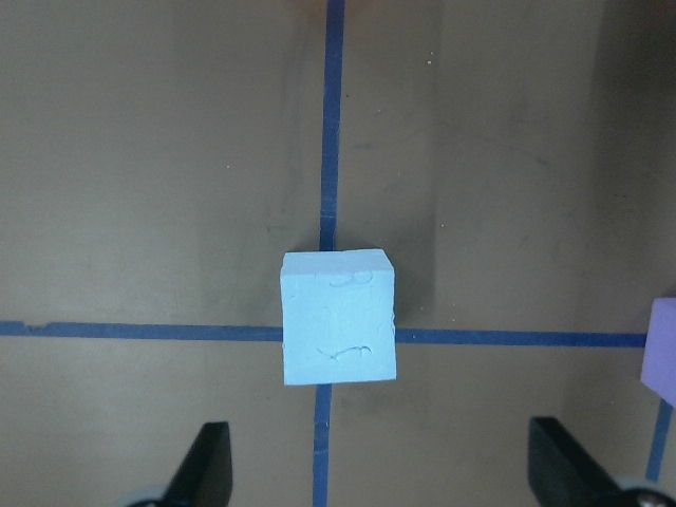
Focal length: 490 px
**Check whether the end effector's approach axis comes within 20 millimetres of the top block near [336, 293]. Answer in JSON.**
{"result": false}

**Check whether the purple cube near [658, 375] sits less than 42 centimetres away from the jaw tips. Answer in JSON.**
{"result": true}

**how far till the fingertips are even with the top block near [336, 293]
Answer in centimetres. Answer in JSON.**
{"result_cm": 9.4}

